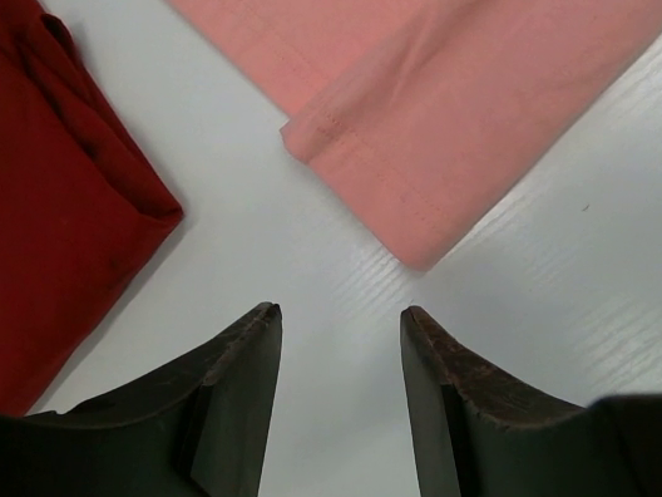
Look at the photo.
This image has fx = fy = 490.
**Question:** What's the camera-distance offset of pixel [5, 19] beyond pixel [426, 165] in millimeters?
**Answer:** 66

